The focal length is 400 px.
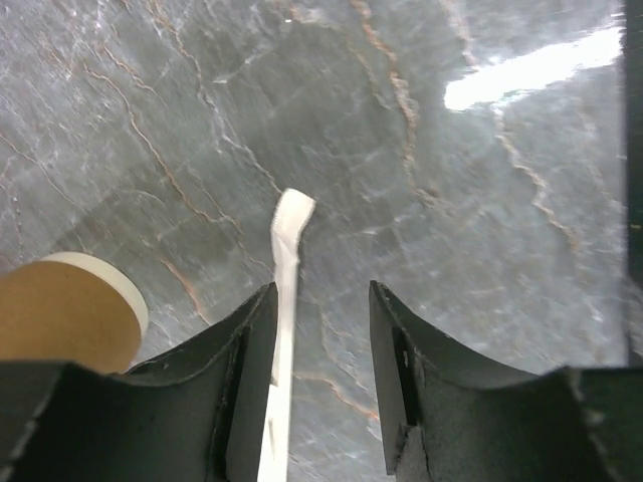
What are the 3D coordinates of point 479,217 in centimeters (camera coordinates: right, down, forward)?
(5.7, -1.0, 14.8)

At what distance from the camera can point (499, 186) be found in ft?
0.463

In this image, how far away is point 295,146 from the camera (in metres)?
0.144

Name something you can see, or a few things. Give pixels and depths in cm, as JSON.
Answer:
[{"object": "tan cup", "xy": [65, 311], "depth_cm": 15.2}, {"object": "tabletop", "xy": [482, 201], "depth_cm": 14.5}]

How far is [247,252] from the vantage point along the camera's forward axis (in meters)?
0.171

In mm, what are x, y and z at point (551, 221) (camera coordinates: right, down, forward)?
(83, -8, 145)

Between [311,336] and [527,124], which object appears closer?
[527,124]

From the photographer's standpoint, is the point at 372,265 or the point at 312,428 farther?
the point at 312,428

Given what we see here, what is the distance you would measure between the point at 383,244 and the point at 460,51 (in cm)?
7.4

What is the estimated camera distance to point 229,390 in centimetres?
7.3

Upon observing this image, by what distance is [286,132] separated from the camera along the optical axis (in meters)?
0.142

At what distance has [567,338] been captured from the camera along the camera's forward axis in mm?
171

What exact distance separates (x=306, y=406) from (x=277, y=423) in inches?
0.80

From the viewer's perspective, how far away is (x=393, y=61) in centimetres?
12.6

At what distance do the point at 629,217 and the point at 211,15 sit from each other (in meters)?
0.160

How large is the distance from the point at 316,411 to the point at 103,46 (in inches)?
7.70

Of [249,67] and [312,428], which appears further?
[312,428]

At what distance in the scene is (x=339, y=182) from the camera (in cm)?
14.9
